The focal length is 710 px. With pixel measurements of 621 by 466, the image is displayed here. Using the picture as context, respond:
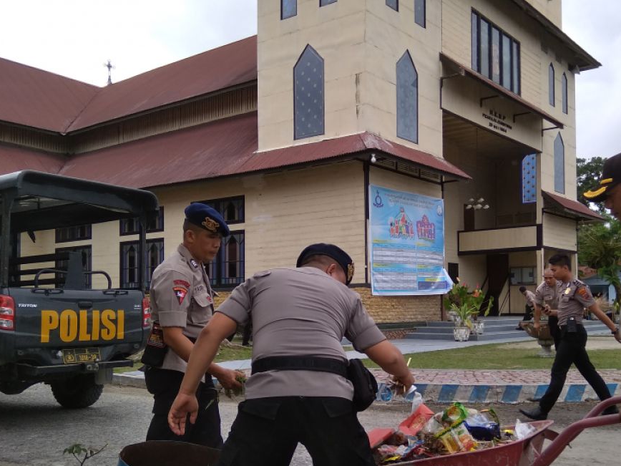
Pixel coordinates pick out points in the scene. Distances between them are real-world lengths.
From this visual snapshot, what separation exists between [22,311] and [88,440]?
1.41m

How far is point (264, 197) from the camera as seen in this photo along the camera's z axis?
2051 cm

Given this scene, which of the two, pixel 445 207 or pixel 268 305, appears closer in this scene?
pixel 268 305

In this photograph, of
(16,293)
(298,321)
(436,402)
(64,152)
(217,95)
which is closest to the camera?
(298,321)

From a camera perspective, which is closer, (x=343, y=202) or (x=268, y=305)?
(x=268, y=305)

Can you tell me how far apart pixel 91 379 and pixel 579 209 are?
23100mm

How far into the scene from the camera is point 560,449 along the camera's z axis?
9.69ft

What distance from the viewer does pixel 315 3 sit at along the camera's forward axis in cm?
1935

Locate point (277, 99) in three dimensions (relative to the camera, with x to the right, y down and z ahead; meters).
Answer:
(-0.94, -3.79, 20.17)

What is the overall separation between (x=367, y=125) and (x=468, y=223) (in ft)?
34.7

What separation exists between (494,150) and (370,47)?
11.4 meters

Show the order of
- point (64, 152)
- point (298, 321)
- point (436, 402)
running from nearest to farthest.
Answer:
point (298, 321), point (436, 402), point (64, 152)

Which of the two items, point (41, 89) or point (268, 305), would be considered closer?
point (268, 305)

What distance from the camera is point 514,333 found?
66.9 feet

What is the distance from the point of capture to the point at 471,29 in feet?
74.5

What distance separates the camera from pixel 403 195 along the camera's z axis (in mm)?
19508

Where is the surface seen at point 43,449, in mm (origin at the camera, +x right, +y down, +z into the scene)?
(-2433, 1980, 6639)

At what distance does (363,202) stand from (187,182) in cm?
600

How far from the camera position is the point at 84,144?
95.8 feet

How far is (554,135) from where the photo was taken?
27390 millimetres

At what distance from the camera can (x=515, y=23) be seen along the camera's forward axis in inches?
992

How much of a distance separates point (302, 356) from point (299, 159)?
15.9m

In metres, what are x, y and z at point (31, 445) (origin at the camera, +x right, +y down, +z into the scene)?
(-2.62, 2.00, 6.84)
